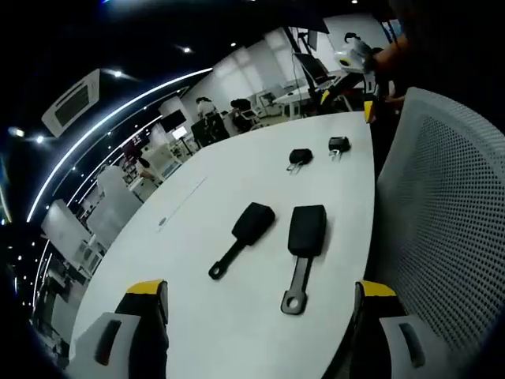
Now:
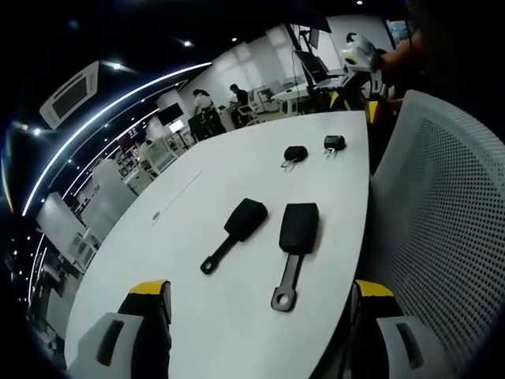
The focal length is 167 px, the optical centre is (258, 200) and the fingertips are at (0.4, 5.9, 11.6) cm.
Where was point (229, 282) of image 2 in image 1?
[237, 286]
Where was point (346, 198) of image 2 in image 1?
[353, 199]
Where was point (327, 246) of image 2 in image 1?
[336, 248]
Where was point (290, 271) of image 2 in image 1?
[300, 274]
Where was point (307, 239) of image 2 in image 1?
[316, 241]
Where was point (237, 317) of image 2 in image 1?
[246, 321]
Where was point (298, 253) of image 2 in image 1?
[307, 255]
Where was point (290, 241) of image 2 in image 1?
[299, 243]
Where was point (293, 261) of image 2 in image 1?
[302, 264]
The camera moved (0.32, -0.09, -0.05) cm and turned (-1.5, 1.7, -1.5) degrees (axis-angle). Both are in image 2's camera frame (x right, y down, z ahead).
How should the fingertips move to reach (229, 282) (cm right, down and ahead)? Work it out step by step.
Same point in image 1: (237, 286)
Lens distortion: small
With the camera's turn undone = (237, 286) rotated by (1.5, -1.7, 1.5) degrees = (230, 280)
Parallax in y = 280 − 282 = -2 px, too small to triangulate
Depth by eye ≈ 23.6 cm
Right of the camera ≈ -4.6 cm
Down from the camera ≈ 12.8 cm
Offset = (right, down, depth) − fingertips = (-4.6, 12.8, 23.6) − (0.4, 5.9, 11.6) = (-5.0, 6.9, 12.0) cm
Would the fingertips close on that exact spot? no
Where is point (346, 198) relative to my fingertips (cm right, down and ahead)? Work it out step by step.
Same point in image 1: (353, 199)
Lens distortion: too large to triangulate
Depth by eye ≈ 26.3 cm
Right of the camera ≈ 15.4 cm
Down from the camera ≈ -0.3 cm
Offset = (right, down, depth) − fingertips = (15.4, -0.3, 26.3) − (0.4, 5.9, 11.6) = (15.0, -6.2, 14.7) cm
Would the fingertips close on that exact spot? no
